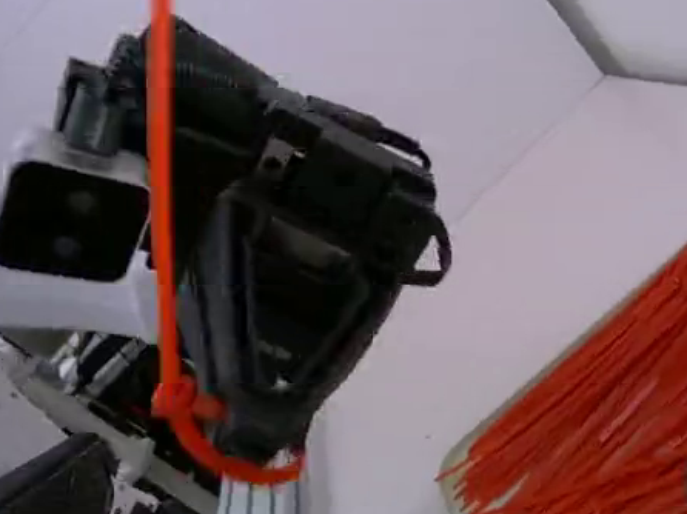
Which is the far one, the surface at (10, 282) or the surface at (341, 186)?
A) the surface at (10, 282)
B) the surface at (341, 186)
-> A
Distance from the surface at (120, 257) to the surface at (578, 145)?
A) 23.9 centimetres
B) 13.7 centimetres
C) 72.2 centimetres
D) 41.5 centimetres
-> C
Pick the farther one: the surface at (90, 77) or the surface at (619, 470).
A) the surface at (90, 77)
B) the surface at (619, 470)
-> B
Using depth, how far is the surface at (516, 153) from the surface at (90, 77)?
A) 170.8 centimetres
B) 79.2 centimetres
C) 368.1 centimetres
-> B
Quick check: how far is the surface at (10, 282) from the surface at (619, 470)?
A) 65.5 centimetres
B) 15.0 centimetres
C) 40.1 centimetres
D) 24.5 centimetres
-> C
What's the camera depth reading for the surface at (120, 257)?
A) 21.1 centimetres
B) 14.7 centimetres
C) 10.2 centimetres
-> A
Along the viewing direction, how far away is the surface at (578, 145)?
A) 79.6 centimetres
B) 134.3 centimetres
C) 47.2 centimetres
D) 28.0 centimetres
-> A
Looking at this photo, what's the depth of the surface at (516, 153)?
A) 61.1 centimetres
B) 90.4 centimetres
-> B
